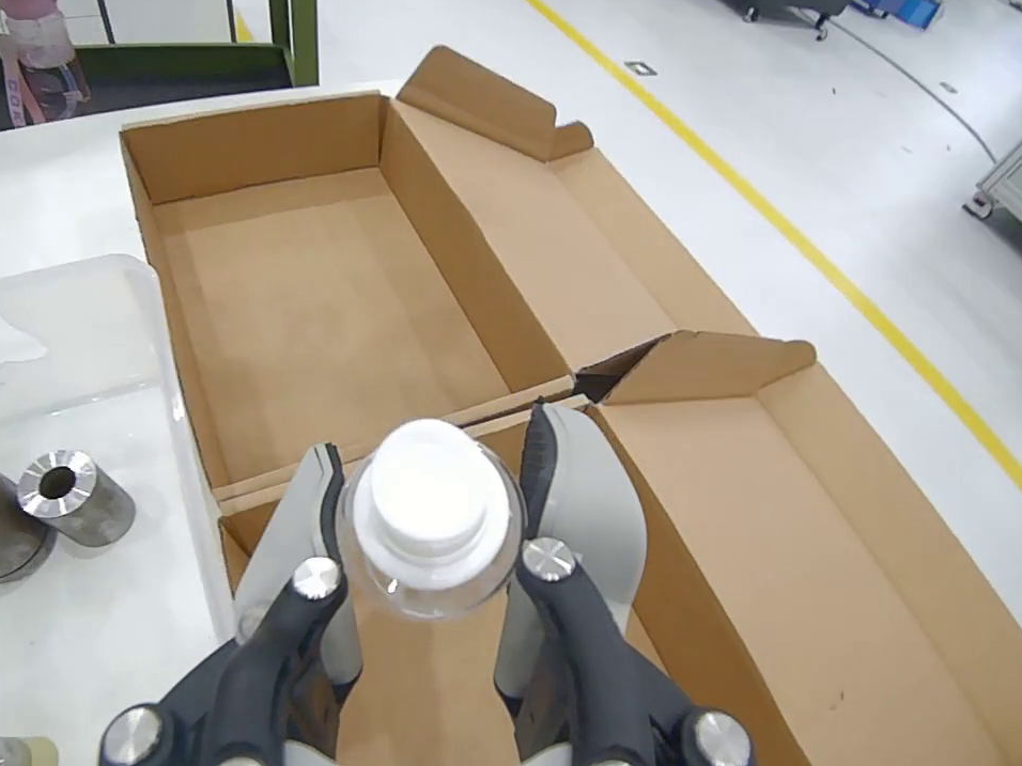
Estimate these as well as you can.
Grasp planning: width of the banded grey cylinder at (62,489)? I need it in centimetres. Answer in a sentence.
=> The physical width of the banded grey cylinder at (62,489) comes out to 3.8 centimetres.
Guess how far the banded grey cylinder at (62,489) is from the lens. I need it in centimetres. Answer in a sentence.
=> From the lens, the banded grey cylinder at (62,489) is about 26.6 centimetres away.
